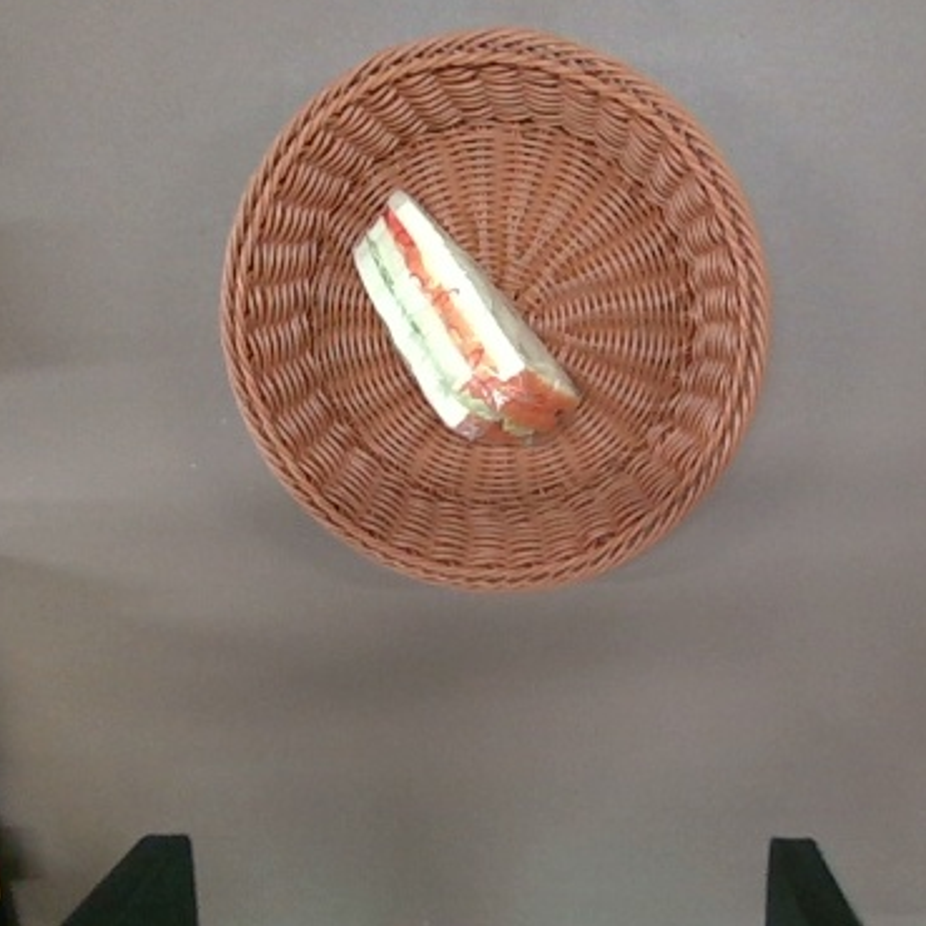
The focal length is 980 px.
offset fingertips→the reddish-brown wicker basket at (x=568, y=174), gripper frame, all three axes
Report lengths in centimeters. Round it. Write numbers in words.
right by two centimetres; up by nineteen centimetres; forward by forty-one centimetres
